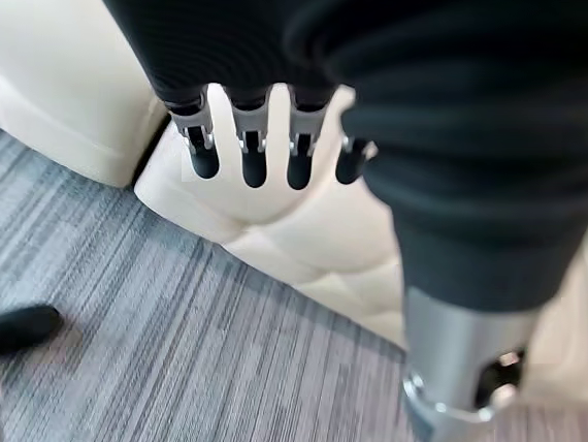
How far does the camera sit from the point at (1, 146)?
Roughly 59.7 centimetres.
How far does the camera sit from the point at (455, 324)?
Roughly 5.9 centimetres.
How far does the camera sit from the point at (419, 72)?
Roughly 6.1 centimetres.
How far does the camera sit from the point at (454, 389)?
Roughly 6.4 centimetres.
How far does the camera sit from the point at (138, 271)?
Roughly 63.4 centimetres.
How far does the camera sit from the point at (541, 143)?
Roughly 5.6 centimetres.
